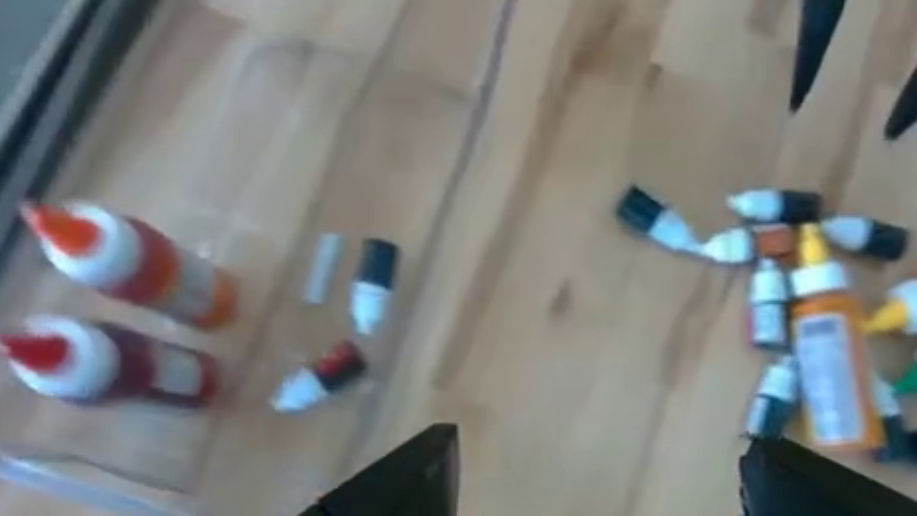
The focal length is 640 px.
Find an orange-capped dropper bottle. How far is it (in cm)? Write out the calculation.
Position in the image: (105, 250)
Endpoints: (115, 297), (142, 223)
Size in the image = √((142 − 115)² + (297 − 223)²) = 79 px
True size ≈ 3.2 cm
Depth = focal length × true size / size in the image = 640 × 3.2 / 79 = 25.9 cm
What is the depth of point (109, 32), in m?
0.377
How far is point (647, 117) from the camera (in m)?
0.404
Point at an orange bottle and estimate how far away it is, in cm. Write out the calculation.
Position in the image: (831, 348)
Endpoints: (809, 227), (848, 449)
Size in the image = √((848 − 809)² + (449 − 227)²) = 225 px
True size ≈ 12.9 cm
Depth = focal length × true size / size in the image = 640 × 12.9 / 225 = 36.7 cm
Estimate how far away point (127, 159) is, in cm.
36.9
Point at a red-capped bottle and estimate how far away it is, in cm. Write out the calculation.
Position in the image: (83, 360)
Endpoints: (99, 401), (109, 323)
Size in the image = √((109 − 99)² + (401 − 323)²) = 79 px
True size ≈ 3.2 cm
Depth = focal length × true size / size in the image = 640 × 3.2 / 79 = 25.9 cm
